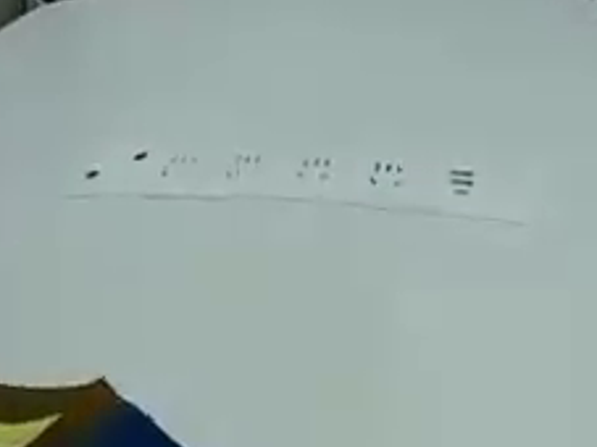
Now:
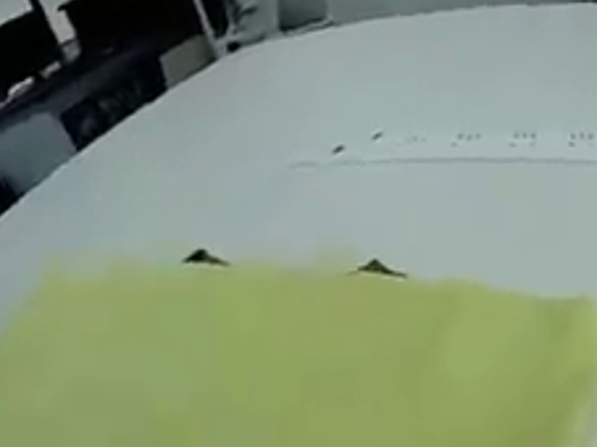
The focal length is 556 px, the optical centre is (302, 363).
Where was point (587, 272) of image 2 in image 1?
[391, 361]
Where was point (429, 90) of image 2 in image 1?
[235, 80]
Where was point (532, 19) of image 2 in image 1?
out of view
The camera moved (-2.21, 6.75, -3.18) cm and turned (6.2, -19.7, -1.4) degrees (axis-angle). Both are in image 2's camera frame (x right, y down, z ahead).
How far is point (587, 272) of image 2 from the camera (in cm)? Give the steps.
Match in image 1: (391, 361)
Lens distortion: too large to triangulate
Depth by eye ≈ 23.4 cm
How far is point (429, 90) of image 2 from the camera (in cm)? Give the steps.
Match in image 1: (235, 80)
Lens distortion: too large to triangulate
Depth by eye ≈ 46.9 cm
